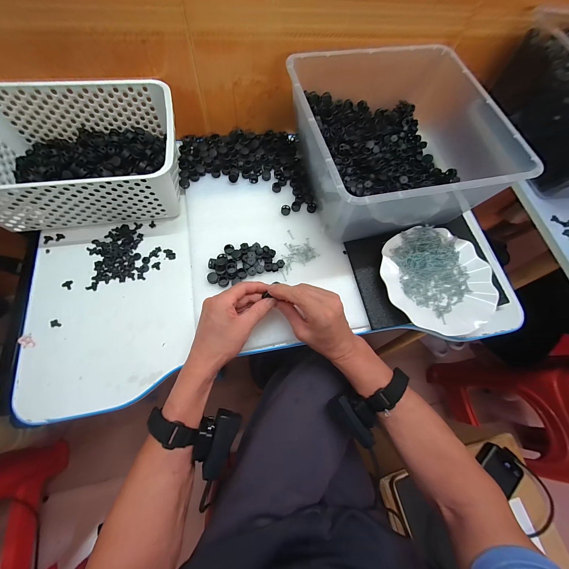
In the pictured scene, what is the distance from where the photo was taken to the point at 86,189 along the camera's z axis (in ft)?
1.153

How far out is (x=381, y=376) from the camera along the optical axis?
0.341 meters

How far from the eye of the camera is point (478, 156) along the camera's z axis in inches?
20.70

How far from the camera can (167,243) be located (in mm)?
432

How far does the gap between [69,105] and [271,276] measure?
1.444 feet

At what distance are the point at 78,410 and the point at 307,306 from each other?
332 millimetres

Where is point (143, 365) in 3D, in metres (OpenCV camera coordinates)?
(-0.201, 0.116, 0.361)

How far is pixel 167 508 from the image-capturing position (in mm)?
273

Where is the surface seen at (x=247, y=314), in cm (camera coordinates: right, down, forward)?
(-4.9, 3.9, 33.6)

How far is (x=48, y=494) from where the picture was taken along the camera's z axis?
0.806 m

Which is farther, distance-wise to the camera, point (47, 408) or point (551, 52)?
point (551, 52)

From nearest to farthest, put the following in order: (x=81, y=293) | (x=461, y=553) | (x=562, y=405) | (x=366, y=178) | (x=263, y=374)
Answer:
(x=461, y=553) < (x=81, y=293) < (x=366, y=178) < (x=263, y=374) < (x=562, y=405)

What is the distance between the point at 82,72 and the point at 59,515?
4.008 ft

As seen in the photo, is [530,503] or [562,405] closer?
[530,503]

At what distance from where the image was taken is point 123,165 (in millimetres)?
426

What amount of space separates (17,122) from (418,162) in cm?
72.6

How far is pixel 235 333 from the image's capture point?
0.323m

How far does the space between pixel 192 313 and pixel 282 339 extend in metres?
0.146

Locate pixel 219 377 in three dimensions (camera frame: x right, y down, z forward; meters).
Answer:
(-0.261, 0.374, 1.019)

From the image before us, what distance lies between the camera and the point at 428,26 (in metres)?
0.454

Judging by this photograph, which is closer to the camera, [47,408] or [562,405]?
[47,408]

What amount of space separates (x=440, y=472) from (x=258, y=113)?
2.117ft

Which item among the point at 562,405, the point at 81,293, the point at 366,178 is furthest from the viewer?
the point at 562,405
